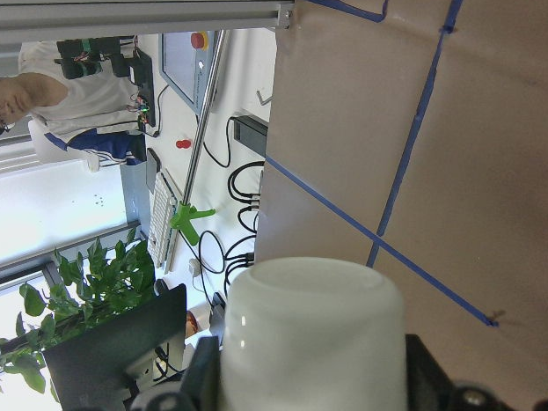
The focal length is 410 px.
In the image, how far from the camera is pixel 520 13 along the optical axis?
1.069 ft

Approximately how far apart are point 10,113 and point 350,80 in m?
1.18

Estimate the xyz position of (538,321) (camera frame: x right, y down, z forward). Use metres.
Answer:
(0.253, 0.111, 0.387)

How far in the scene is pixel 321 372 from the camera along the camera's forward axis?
4.30 inches

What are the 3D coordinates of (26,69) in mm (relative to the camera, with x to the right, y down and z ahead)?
(-787, -432, 1304)

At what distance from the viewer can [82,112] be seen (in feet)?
4.62

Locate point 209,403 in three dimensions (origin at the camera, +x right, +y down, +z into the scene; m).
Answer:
(-0.020, 0.062, 0.128)

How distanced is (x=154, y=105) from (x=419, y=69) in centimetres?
88.1

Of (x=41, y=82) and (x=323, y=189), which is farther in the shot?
(x=41, y=82)

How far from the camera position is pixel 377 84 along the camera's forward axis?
453 mm

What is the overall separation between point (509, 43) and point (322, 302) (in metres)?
0.33

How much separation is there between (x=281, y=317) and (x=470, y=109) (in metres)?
0.35

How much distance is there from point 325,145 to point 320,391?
1.510 feet

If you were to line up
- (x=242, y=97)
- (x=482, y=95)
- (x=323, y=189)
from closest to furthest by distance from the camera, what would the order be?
1. (x=482, y=95)
2. (x=323, y=189)
3. (x=242, y=97)

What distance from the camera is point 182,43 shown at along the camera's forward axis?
859mm

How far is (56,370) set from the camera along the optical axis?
0.82m

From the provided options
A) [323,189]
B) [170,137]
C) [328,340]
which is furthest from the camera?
[170,137]

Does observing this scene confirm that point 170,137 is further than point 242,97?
Yes

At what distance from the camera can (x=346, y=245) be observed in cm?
57.3

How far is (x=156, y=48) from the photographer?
103.0 cm

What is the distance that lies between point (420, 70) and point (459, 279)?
225mm

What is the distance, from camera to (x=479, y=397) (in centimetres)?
10.5

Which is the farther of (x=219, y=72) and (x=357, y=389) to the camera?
(x=219, y=72)
